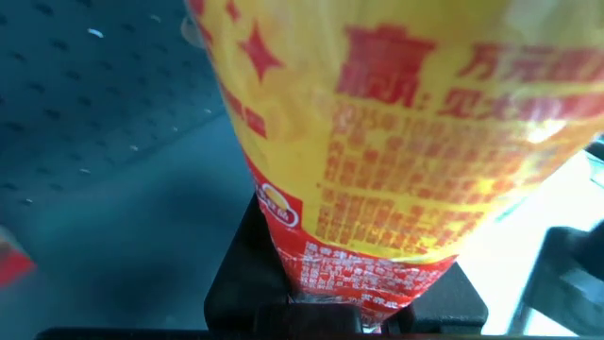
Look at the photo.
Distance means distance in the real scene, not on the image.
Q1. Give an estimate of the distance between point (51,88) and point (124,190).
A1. 11.7 centimetres

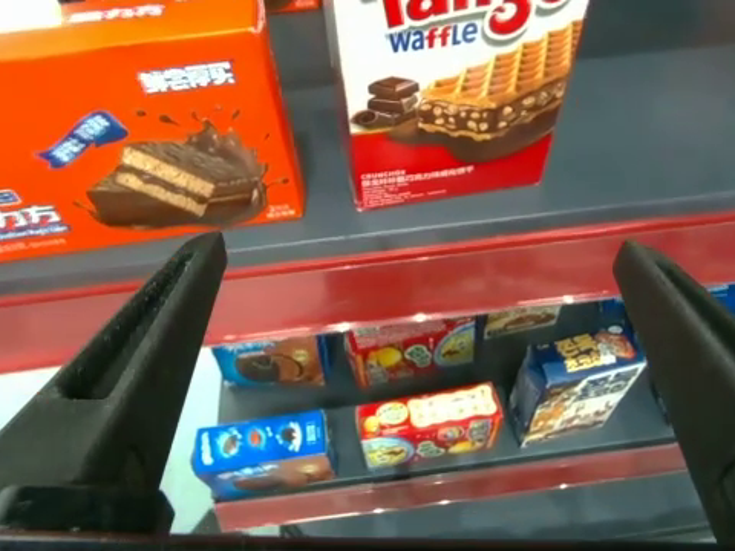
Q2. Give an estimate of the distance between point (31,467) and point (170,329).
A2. 3.3 centimetres

